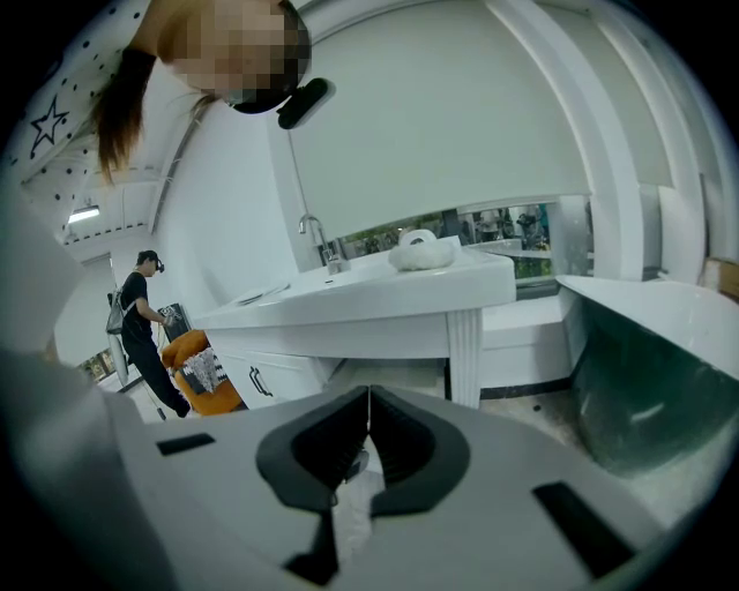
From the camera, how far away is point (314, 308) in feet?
0.854

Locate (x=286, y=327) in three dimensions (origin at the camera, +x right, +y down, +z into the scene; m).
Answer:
(-0.181, 0.065, 0.351)

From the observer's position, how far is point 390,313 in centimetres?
22.0

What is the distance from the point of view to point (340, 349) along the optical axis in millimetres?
323

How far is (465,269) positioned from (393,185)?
0.775m

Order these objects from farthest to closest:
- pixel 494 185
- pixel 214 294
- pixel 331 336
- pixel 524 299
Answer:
pixel 214 294 > pixel 524 299 > pixel 494 185 > pixel 331 336

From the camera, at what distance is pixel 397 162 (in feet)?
2.324

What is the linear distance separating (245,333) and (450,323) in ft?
1.688

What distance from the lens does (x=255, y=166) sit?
0.772 metres

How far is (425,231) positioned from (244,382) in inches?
33.84

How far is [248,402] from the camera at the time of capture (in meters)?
0.671

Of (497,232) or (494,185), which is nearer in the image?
(494,185)

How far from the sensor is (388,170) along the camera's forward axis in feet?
2.415

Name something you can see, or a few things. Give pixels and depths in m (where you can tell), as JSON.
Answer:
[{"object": "orange seat", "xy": [213, 399]}, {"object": "tap", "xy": [334, 263], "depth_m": 0.731}]

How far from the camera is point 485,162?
0.579 m

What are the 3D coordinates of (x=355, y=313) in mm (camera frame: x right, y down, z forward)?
(-22, 23, 238)

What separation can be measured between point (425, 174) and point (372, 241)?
2.354 ft

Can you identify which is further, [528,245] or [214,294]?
[214,294]
